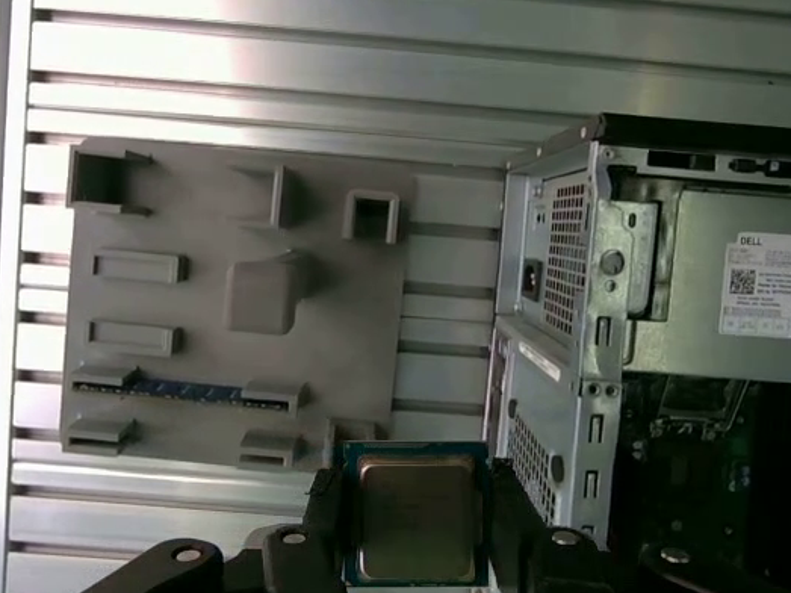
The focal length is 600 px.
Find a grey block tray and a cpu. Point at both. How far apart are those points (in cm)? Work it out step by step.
Grey block tray: at (232, 294), depth ≈ 25.4 cm
Cpu: at (418, 513), depth ≈ 15.0 cm
Difference across the image ≈ 8.8 cm
Depth difference = 25.4 - 15.0 = 10.4 cm
Distance = √(difference across the image² + depth difference²) = √(8.8² + 10.4²) = 13.6 cm
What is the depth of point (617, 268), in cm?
23.0
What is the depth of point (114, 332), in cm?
38.5
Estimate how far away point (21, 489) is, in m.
0.409
